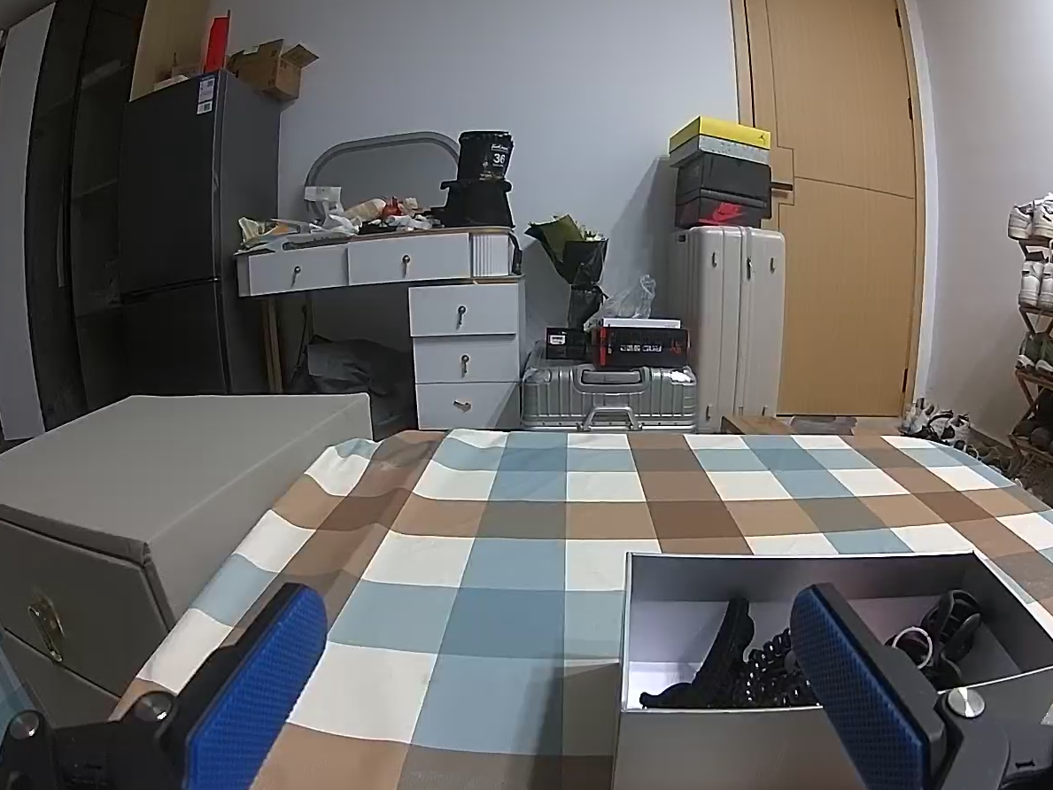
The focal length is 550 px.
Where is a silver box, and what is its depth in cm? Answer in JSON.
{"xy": [564, 396], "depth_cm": 143.8}
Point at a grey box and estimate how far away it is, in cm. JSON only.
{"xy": [682, 763], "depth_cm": 14.6}
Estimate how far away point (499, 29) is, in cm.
169.0
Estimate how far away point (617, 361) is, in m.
1.429
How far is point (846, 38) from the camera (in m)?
1.660
